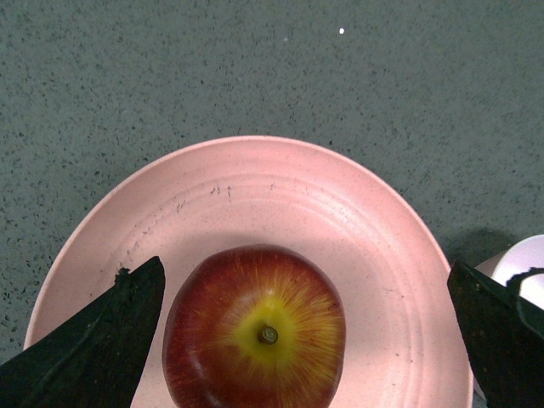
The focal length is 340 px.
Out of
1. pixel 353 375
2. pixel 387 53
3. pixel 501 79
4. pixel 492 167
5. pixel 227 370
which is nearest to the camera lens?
pixel 227 370

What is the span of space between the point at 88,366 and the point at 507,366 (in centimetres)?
9.2

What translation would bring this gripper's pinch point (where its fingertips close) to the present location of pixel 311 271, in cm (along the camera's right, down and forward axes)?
(0.6, 0.8, 4.0)

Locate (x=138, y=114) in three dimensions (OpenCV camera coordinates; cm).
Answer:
(-9.0, -6.5, 23.0)

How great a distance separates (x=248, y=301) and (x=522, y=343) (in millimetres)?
84

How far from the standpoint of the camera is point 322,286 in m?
0.139

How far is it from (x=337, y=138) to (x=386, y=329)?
0.138 meters

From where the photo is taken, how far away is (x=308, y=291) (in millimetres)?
135

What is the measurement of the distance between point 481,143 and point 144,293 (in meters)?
0.303

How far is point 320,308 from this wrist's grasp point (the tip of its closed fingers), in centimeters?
3.8

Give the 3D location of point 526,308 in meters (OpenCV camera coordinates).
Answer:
(0.059, 0.023, 0.078)

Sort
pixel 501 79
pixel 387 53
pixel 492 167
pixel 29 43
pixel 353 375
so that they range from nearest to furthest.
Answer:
1. pixel 353 375
2. pixel 29 43
3. pixel 492 167
4. pixel 387 53
5. pixel 501 79

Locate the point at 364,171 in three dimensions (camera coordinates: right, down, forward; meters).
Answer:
(0.059, -0.024, 0.215)

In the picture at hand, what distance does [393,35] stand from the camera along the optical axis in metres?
0.314

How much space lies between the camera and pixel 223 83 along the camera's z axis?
0.254 metres

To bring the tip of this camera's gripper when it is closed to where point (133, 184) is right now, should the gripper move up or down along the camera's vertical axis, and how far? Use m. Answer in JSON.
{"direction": "up", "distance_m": 0.032}

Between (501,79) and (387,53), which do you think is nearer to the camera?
(387,53)

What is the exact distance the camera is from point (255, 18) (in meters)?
0.284

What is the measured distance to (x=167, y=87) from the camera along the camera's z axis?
242 millimetres

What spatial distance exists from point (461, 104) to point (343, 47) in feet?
0.385

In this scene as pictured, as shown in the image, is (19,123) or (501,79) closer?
(19,123)

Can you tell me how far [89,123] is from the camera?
0.221m

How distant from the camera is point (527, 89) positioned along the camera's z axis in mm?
327

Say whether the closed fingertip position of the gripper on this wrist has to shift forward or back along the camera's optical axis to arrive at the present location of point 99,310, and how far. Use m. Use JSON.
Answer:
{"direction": "back", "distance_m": 0.027}

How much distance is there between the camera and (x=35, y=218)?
195 millimetres

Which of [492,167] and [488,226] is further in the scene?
[492,167]

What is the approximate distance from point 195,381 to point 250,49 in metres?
0.243
